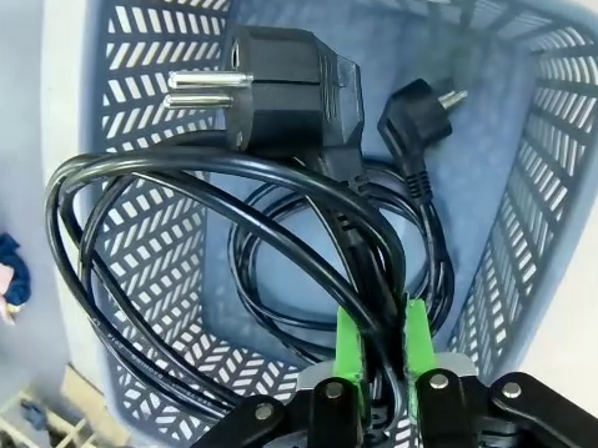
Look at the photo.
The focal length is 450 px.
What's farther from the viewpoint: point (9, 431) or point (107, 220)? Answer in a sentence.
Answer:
Measured from the camera, the farther of point (9, 431) and point (107, 220) is point (9, 431).
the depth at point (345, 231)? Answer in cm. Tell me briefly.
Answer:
Point (345, 231) has a depth from the camera of 12.9 cm.
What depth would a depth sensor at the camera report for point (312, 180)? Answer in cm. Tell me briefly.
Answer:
Along the camera's viewing axis, point (312, 180) is 11.4 cm out.
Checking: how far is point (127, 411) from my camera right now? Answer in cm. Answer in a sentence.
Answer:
As far as I can tell, point (127, 411) is 29.5 cm from the camera.
